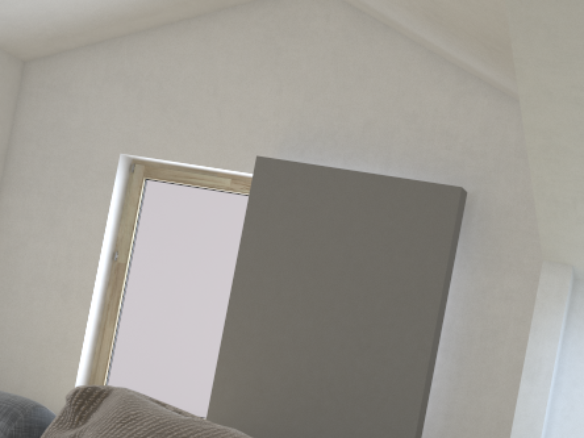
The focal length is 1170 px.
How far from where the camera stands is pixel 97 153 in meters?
9.94

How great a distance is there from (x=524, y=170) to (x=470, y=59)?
91 centimetres

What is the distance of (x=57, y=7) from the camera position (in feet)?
30.9

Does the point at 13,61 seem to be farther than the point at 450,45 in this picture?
Yes

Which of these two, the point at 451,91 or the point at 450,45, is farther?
the point at 451,91

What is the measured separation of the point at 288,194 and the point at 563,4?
386 centimetres

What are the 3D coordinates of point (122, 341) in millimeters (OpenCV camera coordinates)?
(-1348, 1001, 9810)

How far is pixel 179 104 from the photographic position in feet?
32.0

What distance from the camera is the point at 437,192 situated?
8551 millimetres

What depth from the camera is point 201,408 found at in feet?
31.0

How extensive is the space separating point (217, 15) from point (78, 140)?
59.5 inches

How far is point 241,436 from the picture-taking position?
3.44 feet

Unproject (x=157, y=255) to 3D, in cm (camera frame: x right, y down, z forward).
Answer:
(-107, 31, 984)

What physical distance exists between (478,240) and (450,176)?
0.53 metres

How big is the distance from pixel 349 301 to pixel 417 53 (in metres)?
2.01

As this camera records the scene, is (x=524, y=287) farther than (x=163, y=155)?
No

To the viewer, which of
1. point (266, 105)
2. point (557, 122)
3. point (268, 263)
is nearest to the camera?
point (557, 122)

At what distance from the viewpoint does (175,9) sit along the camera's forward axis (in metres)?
9.68

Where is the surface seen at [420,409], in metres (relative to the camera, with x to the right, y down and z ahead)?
(0.90, 1.36, 8.30)

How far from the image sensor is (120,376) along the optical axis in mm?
9766

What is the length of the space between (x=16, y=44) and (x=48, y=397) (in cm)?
278

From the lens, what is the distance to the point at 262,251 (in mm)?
8947

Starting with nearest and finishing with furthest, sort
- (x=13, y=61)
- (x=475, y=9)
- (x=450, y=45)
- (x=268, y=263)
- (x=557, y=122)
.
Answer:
(x=557, y=122), (x=475, y=9), (x=450, y=45), (x=268, y=263), (x=13, y=61)
